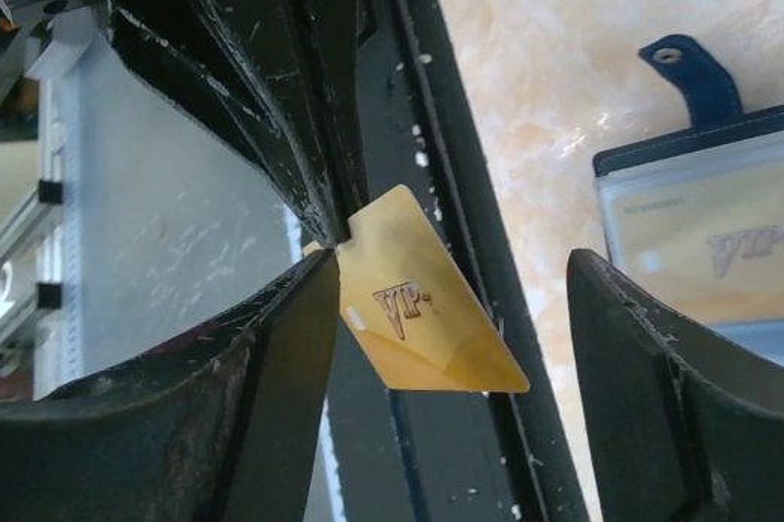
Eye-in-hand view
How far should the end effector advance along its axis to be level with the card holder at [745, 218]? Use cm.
5.7
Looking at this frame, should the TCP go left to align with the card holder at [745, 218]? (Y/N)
N
